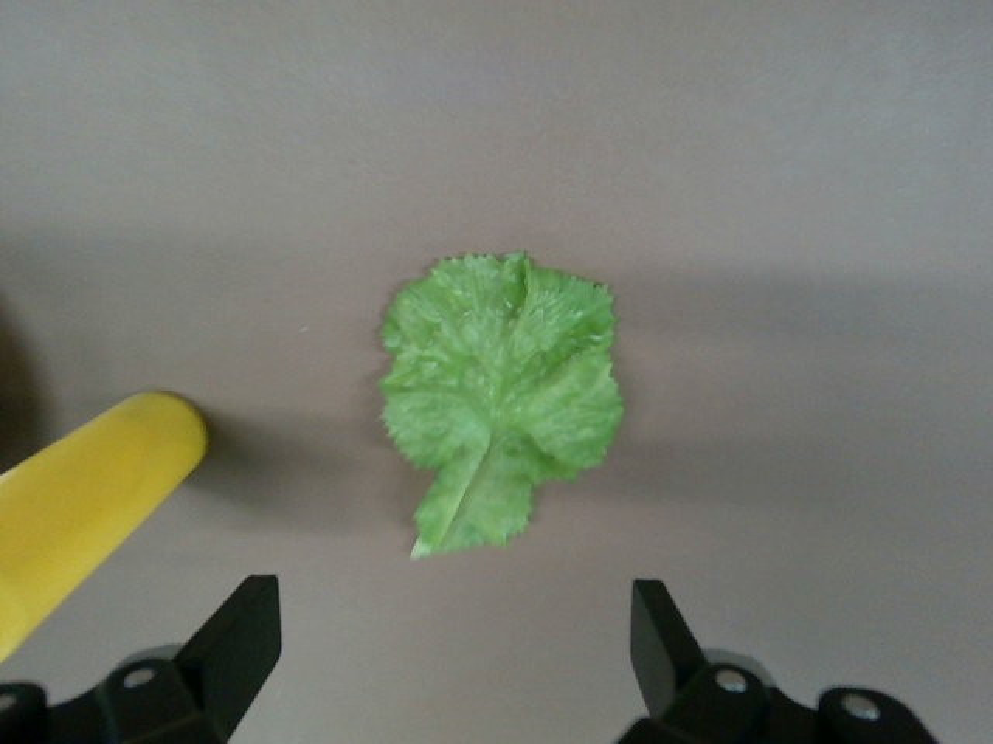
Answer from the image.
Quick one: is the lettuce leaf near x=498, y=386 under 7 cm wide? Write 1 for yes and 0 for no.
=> 0
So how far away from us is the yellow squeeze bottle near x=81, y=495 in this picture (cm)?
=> 21.8 cm
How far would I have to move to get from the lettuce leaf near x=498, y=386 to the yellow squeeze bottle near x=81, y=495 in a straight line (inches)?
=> 6.7 in
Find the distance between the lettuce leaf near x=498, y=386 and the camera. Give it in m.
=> 0.284 m
